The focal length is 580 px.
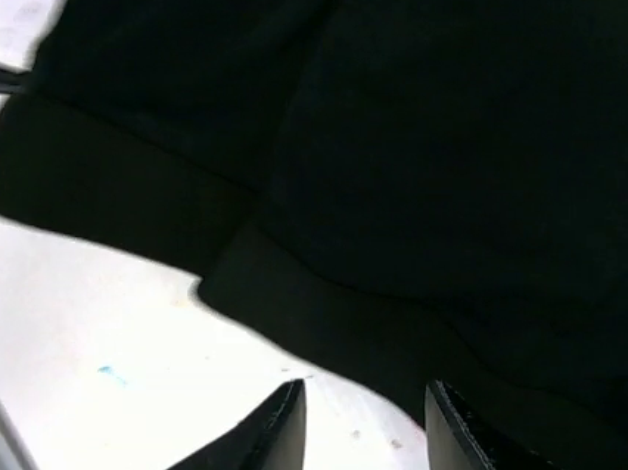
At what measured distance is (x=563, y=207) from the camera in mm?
165

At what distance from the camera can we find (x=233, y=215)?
0.216 metres

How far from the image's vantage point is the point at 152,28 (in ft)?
0.677

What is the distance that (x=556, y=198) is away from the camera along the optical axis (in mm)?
166

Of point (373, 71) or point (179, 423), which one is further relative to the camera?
point (179, 423)

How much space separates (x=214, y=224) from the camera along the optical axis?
21.9cm

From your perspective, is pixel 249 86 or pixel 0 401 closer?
pixel 249 86

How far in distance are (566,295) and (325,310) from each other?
3.16 inches

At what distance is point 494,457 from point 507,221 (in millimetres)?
104

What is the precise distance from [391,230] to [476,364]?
0.053 metres

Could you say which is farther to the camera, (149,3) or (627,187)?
(149,3)

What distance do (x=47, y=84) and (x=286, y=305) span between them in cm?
11.5

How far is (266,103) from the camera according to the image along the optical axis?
0.668ft

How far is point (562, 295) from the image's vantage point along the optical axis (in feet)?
0.550

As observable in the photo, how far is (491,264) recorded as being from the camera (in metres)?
0.177

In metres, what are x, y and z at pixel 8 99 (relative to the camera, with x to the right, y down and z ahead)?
(-0.103, -0.045, 0.209)

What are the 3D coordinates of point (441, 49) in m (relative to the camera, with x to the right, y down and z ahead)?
(0.038, -0.055, 0.173)

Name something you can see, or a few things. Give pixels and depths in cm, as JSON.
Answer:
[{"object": "black underwear", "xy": [506, 140], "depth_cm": 17.1}]
